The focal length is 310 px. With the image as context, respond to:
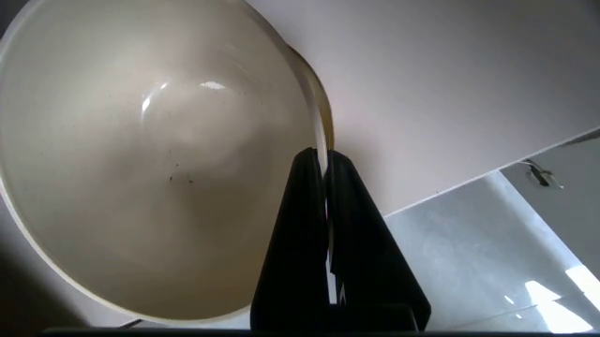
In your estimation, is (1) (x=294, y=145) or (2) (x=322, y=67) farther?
(2) (x=322, y=67)

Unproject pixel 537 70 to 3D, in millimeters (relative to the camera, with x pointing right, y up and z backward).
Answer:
(136, 55, -173)

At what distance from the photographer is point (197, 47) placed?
0.17 m

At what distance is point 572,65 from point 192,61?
0.690 ft

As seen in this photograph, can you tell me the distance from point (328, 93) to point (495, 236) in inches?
20.94

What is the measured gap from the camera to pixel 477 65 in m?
0.18

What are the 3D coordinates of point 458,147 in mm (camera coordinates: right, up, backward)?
(95, 12, -182)

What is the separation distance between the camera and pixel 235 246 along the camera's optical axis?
6.95 inches

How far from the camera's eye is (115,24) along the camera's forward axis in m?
0.16

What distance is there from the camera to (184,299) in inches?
6.30

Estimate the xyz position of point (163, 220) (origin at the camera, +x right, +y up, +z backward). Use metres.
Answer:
(-0.082, -0.032, -0.184)

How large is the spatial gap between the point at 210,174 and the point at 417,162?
128mm

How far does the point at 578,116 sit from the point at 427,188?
8.6cm

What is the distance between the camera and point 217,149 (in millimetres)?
186

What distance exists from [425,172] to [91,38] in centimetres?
19.9

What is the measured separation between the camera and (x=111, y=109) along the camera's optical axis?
177 millimetres

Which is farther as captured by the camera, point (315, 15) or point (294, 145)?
point (315, 15)

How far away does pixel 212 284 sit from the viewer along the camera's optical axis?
6.48 inches

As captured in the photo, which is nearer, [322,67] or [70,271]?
[70,271]

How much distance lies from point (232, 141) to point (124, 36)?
0.258 feet

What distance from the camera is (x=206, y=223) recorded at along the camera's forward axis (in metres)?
0.18
